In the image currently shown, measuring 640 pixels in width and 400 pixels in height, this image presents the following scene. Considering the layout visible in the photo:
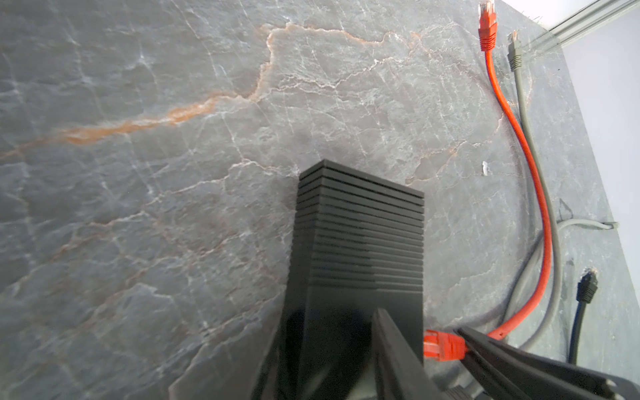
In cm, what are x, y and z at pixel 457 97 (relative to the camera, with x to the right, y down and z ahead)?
(12.8, -8.9, 21.7)

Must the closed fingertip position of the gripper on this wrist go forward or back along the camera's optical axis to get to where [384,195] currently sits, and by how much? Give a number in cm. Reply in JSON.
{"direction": "forward", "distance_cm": 1.8}

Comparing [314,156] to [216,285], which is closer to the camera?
[216,285]

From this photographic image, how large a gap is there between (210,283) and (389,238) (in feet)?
0.268

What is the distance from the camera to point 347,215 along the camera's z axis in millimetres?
100

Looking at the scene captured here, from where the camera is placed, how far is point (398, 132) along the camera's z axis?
0.166 m

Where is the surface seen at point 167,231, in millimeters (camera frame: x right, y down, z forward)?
(-63, 13, 91)

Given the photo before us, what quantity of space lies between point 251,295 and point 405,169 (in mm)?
126

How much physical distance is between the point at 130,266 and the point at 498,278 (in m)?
0.255

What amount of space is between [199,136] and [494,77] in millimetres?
304

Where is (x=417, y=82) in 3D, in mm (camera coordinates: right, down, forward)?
(78, -89, 188)

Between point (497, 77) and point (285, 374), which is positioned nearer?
point (285, 374)

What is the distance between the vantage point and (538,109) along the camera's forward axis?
0.319 meters

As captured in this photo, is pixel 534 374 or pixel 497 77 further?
pixel 497 77

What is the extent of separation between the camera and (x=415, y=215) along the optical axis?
0.121 meters

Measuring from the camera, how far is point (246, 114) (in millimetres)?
114

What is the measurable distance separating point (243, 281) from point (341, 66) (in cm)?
13.6

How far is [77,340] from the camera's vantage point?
7.4 cm

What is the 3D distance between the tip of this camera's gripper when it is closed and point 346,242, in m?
0.034

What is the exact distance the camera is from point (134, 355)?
0.263ft

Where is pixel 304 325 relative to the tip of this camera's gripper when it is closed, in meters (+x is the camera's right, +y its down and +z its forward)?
(-0.007, -0.006, -0.011)

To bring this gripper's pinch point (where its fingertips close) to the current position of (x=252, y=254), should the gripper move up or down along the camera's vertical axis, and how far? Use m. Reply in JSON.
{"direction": "up", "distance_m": 0.026}

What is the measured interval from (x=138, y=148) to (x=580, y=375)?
9.58 inches

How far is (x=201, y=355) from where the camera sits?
0.089 meters

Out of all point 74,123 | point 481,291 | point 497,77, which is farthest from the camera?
point 497,77

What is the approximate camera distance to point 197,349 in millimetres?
89

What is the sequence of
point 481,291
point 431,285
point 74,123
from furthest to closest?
point 481,291, point 431,285, point 74,123
